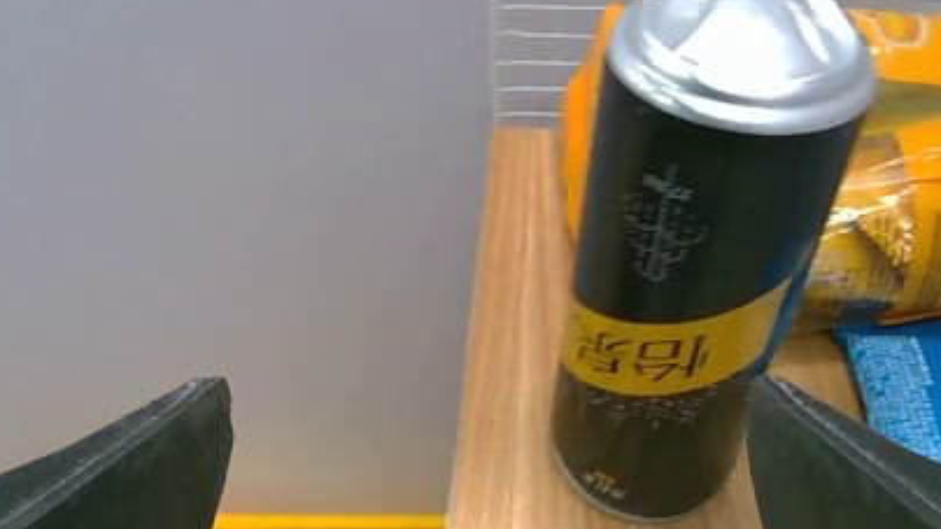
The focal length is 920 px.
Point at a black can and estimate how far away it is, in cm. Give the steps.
Position in the image: (702, 238)
Edge pixels: (583, 198), (803, 280)
Apparent size = √((803 - 583)² + (280 - 198)²) = 235 px
Physical size ≈ 5.3 cm
Depth = focal length · physical size / apparent size = 920 · 5.3 / 235 = 20.7 cm
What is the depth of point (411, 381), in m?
0.606
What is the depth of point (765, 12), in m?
0.182
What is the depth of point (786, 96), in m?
0.173
